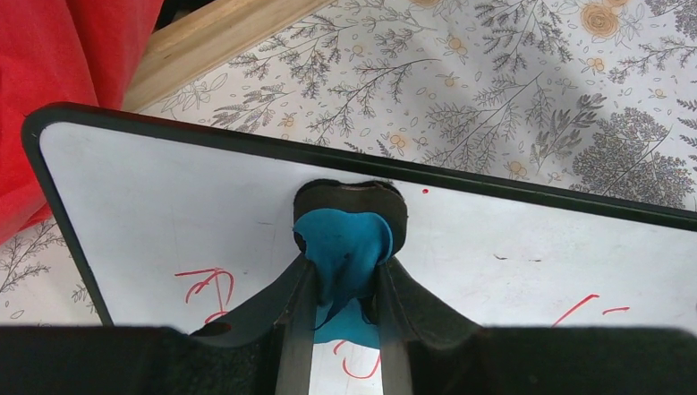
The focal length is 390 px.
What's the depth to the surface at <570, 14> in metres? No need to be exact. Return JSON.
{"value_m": 0.38}

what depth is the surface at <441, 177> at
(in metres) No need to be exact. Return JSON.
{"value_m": 0.13}

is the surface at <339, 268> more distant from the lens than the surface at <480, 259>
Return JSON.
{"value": false}

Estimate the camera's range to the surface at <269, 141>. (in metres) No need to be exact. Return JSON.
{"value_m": 0.13}

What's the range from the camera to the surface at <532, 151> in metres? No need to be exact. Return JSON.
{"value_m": 0.34}

